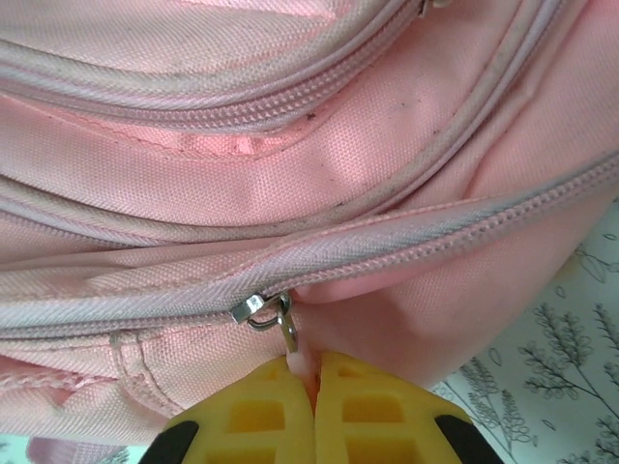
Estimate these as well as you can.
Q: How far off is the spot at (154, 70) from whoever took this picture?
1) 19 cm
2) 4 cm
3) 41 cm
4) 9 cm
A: 4
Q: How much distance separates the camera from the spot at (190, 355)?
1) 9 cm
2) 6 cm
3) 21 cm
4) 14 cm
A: 1
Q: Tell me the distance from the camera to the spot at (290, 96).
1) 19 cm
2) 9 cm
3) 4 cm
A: 2
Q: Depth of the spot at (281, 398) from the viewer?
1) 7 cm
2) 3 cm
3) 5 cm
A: 1
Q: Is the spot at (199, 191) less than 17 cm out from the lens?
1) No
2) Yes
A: 2
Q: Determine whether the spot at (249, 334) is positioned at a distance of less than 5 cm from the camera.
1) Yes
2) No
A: 2
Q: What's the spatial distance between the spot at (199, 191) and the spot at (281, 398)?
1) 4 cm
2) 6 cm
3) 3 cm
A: 2
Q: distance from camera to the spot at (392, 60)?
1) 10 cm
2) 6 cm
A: 1
